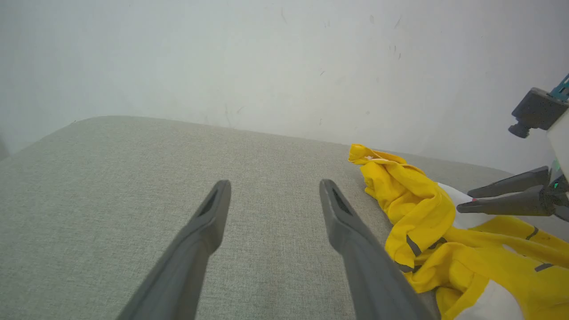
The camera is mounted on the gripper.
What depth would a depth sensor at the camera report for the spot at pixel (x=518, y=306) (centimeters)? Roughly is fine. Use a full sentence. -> By my estimate, the spot at pixel (x=518, y=306) is 14 cm from the camera.
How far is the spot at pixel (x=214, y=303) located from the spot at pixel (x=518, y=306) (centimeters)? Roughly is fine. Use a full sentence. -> The segment joining the spot at pixel (x=214, y=303) and the spot at pixel (x=518, y=306) has a length of 22 cm.
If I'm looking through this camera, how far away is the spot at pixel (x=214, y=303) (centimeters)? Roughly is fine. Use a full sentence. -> Along the camera's viewing axis, the spot at pixel (x=214, y=303) is 17 cm out.
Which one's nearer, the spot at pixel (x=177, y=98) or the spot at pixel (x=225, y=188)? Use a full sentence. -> In this photo, of the spot at pixel (x=177, y=98) and the spot at pixel (x=225, y=188), the one closer to the camera is the spot at pixel (x=225, y=188).
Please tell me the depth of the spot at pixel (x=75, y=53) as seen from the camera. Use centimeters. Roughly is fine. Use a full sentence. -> The spot at pixel (x=75, y=53) lies at roughly 52 cm from the camera.
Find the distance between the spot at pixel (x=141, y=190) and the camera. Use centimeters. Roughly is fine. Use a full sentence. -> The camera sees the spot at pixel (x=141, y=190) at a depth of 26 cm.
